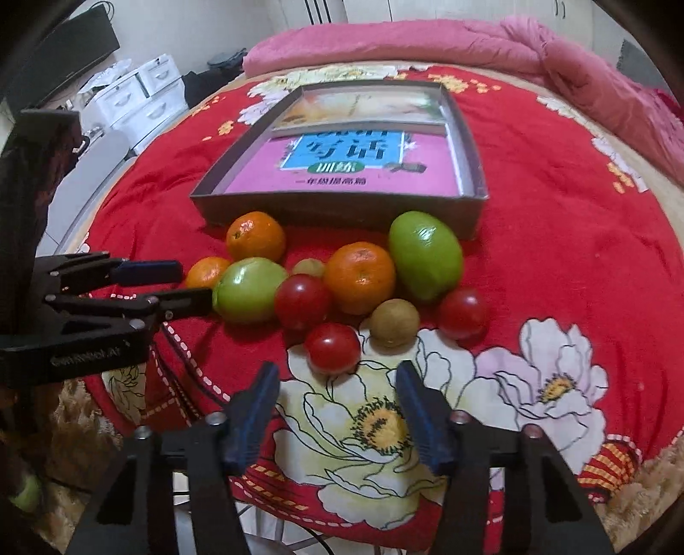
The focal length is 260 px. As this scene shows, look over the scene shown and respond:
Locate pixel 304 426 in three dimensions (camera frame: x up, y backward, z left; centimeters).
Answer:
(-6.9, -12.8, 1.9)

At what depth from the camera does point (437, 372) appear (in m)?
0.126

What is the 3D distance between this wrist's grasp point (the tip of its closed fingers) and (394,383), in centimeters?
2.9

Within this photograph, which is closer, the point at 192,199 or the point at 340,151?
the point at 192,199

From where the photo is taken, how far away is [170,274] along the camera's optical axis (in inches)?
6.84

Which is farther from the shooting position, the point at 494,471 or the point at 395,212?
the point at 395,212

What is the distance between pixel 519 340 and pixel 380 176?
16.1 cm

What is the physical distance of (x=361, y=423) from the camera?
0.124 meters

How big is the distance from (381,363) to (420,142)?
0.219 meters

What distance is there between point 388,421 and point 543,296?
118mm

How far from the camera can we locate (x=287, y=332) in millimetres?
154

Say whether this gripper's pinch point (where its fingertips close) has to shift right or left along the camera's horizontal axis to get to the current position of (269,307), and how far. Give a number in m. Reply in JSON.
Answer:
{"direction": "left", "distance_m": 0.041}

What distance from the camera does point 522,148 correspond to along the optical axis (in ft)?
0.650

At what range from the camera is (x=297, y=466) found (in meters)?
0.123

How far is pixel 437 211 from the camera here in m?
0.145

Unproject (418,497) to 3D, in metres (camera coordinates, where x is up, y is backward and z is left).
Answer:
(-0.103, -0.103, -0.041)

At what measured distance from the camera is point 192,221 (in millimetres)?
215

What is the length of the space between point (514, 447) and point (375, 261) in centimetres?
11.0

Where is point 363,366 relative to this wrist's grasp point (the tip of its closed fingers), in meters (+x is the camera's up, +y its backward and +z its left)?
(0.000, -0.009, -0.012)

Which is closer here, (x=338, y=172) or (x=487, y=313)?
(x=487, y=313)

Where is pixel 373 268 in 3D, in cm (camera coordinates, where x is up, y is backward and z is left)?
(1.6, -13.7, -1.8)

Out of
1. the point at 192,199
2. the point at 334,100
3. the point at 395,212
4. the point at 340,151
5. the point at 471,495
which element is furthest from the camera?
the point at 334,100

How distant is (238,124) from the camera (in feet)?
1.031

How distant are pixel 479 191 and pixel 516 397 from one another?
12.6cm

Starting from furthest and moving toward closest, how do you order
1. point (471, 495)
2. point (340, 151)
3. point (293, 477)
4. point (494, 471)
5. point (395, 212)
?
point (340, 151) > point (395, 212) > point (293, 477) > point (494, 471) > point (471, 495)

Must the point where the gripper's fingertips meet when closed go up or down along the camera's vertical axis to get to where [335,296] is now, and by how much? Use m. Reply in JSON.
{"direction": "up", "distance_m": 0.038}
